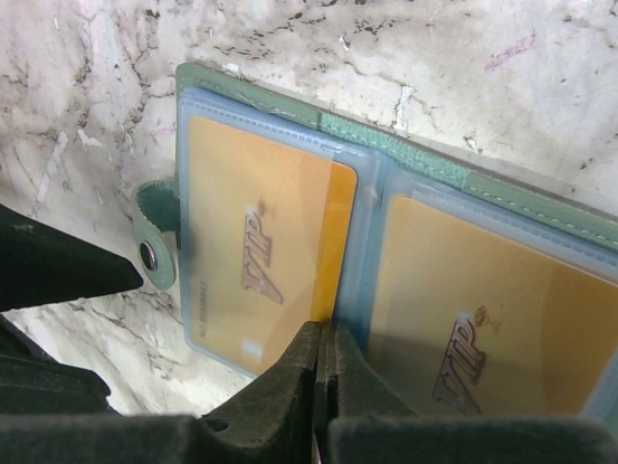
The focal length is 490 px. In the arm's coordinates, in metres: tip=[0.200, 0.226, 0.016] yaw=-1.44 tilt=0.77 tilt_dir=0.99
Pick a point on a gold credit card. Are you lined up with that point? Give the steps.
Gold credit card: pixel (500, 324)
Spot straight below the gripper: (339, 322)
Error right in the image ≈ 0.053 m
Error up in the image ≈ 0.021 m
Image right, in the arm's axes = (cos(yaw), sin(yaw)) = (cos(-1.44), sin(-1.44)) = (0.130, -0.991)
Image up, in the arm's axes = (-sin(yaw), cos(yaw)) = (0.991, 0.130)
Move = error right · image right + error up · image up = 0.053 · (0.130, -0.991) + 0.021 · (0.991, 0.130) = (0.028, -0.050) m
Target = tip + move = (0.200, 0.226) + (0.028, -0.050) = (0.228, 0.176) m
Length of the move = √(0.028² + (-0.050)²) = 0.057 m
Lined up (within 0.02 m)? 0.057 ≥ 0.02, so no
